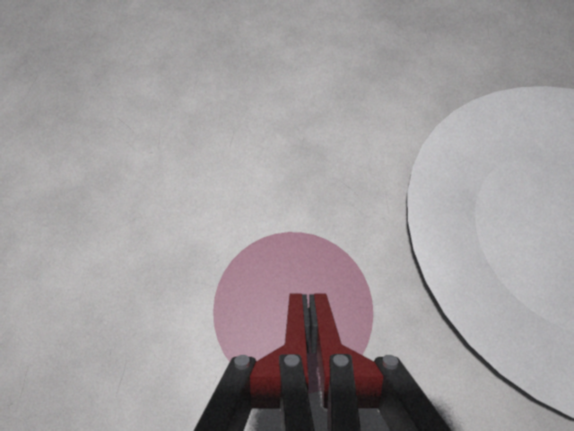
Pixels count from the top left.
### Can you confirm the jaws are lined up with the coaster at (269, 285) to within 2.2 centimetres?
[A] No [B] Yes
[A]

### The point at (154, 409) is on the left or the right of the end effector?
[A] left [B] right
[A]

### How far is the point at (120, 8) displaced sideways from the gripper fingers?
[A] left: 17.0 centimetres [B] right: 17.0 centimetres
[A]

### To get my fingers lined up with the point at (170, 231), which way and how far do I move sideways?
[A] left: 9.1 centimetres [B] right: 9.1 centimetres
[A]

### If the hand keeps moving straight where it points, how far until the fingertips are level with the coaster?
[A] 5.0 centimetres [B] 1.8 centimetres [C] 3.0 centimetres [D] 8.3 centimetres
[D]

### After a 6 centimetres push forward along its pointing axis, is the end effector still shy of the point at (170, 231)?
[A] No [B] Yes
[B]

### How far away along the pointing direction is the point at (154, 409) from the gripper fingertips?
[A] 1.1 centimetres [B] 5.8 centimetres [C] 3.3 centimetres [D] 1.9 centimetres
[C]

### Tell me the along-axis distance from the gripper's tips to the point at (120, 8).
[A] 54.1 centimetres [B] 28.6 centimetres [C] 15.1 centimetres
[B]

